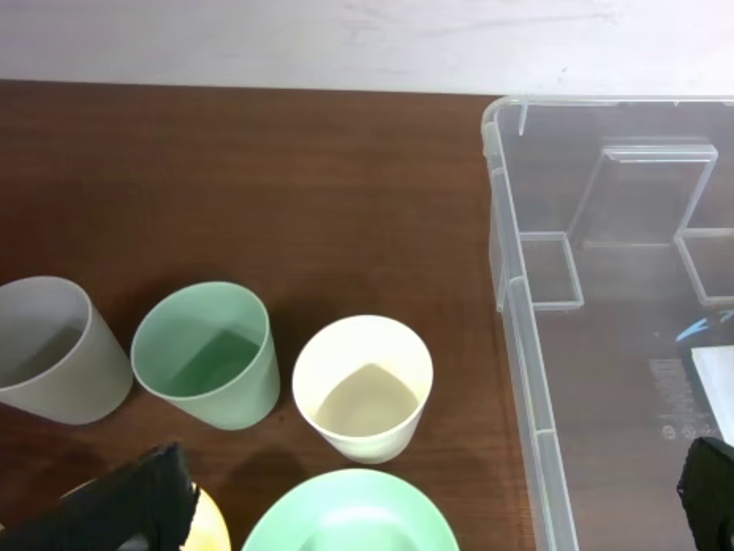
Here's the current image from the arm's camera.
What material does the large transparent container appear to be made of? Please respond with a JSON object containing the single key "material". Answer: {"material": "plastic"}
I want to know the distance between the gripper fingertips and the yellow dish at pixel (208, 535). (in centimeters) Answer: roughly 26.3 centimeters
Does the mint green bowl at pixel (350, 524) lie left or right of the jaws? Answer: left
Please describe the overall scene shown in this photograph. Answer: The photograph shows a dark brown wooden surface holding several pieces of pale-coloured tableware, including cups and round dishes. A clear container stands on the right, and dark gripper fingers intrude at the lower edges of the view.
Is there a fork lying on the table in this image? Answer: No, there is no fork visible on the table.
